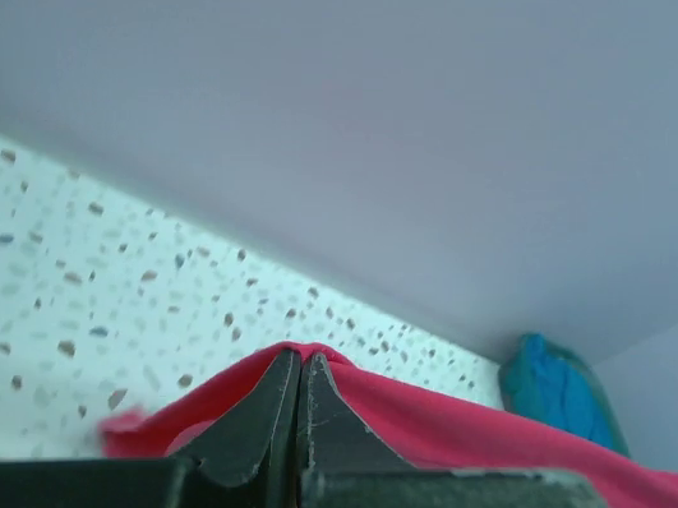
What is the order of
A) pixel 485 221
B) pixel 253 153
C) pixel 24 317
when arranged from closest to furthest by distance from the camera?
pixel 24 317, pixel 253 153, pixel 485 221

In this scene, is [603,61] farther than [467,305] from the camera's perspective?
No

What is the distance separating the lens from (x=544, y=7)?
0.543m

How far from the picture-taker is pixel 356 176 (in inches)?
27.44

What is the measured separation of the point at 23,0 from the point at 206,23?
194mm

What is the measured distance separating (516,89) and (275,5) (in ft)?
0.976

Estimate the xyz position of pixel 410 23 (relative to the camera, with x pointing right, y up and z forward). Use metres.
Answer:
(0.078, 0.251, 0.554)

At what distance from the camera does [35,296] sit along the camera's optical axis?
1.712ft

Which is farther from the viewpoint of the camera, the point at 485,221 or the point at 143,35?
the point at 485,221

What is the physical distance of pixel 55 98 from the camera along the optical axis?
61.4 centimetres

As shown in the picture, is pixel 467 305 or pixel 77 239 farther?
pixel 467 305

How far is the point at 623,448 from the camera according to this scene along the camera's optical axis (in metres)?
0.904

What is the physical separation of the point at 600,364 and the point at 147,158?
3.113 ft

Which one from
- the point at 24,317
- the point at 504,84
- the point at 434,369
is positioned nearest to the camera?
the point at 24,317

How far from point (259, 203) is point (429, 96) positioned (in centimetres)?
28.0

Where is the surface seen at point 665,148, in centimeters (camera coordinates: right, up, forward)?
(43.2, 13.9, 66.6)

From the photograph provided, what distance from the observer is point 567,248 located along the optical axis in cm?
79.5

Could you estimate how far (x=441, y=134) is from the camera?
25.58 inches

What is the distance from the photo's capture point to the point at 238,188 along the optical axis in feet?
2.325

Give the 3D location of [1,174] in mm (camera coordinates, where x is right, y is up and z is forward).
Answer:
(-403, 95, 586)

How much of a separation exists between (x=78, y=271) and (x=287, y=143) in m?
0.301

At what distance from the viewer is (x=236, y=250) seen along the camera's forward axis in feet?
2.427

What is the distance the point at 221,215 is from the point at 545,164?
463mm
